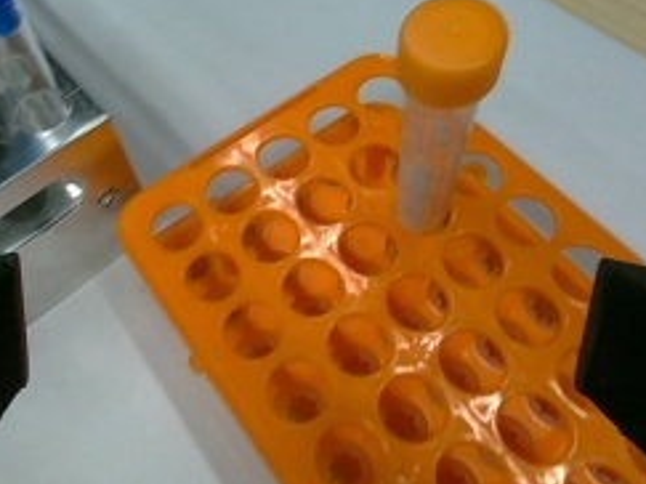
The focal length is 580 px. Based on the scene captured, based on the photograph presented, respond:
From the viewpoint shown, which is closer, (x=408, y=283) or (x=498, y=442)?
(x=498, y=442)

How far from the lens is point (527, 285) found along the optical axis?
0.18 meters

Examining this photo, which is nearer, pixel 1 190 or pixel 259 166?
pixel 1 190

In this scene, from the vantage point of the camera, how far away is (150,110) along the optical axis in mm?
273

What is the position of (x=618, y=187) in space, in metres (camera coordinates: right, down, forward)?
(0.119, -0.022, 0.254)

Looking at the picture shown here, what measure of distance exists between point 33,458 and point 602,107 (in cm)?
27.6

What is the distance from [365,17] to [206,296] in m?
0.19

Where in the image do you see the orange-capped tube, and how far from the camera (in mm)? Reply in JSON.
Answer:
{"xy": [442, 110], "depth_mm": 123}

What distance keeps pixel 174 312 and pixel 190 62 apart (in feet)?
0.52

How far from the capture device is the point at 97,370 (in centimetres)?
21.4

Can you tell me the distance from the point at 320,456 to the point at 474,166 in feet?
0.35

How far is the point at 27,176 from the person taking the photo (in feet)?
0.56

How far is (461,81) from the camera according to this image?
0.12 m

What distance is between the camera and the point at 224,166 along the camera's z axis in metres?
0.20

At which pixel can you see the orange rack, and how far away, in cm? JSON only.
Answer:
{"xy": [370, 349], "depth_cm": 17.3}

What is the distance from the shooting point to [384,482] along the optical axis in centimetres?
15.5

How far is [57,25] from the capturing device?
11.81 inches

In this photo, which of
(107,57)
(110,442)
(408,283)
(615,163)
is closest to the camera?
(408,283)

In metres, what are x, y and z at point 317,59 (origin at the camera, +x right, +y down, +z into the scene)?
(-0.003, -0.090, 0.287)
